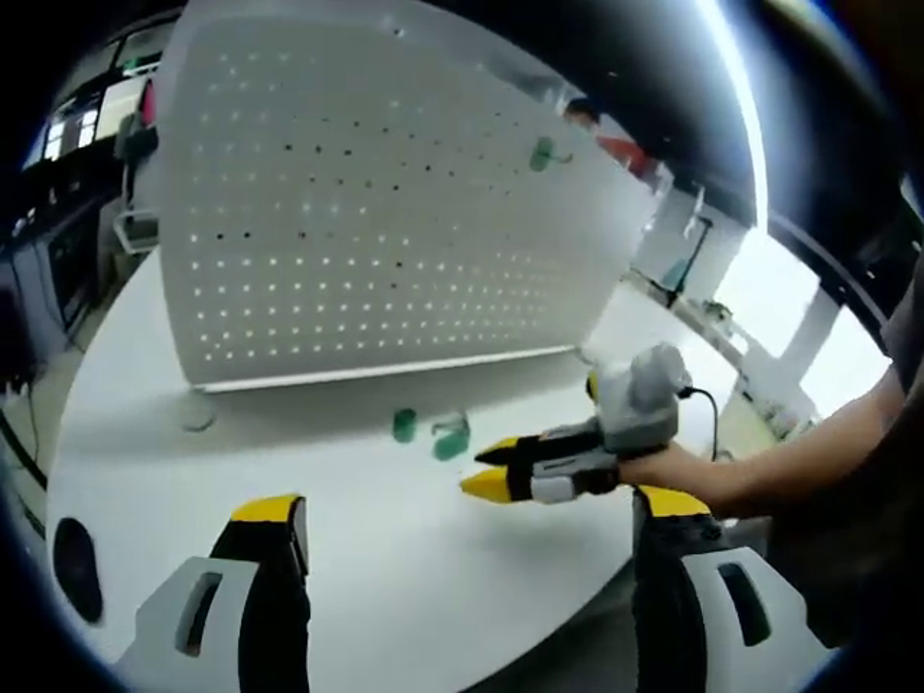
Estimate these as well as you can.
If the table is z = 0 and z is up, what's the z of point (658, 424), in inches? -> 6.9 inches
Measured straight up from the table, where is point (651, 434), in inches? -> 6.6 inches
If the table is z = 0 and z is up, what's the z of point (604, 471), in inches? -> 5.1 inches
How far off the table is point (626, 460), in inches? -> 5.6 inches
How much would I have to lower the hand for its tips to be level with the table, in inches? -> 6.4 inches
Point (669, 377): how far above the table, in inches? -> 8.1 inches
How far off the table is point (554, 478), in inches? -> 4.2 inches
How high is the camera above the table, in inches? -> 10.6 inches
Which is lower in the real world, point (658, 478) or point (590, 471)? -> point (590, 471)
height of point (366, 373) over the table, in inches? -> 0.0 inches
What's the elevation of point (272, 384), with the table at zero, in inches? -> 0.0 inches
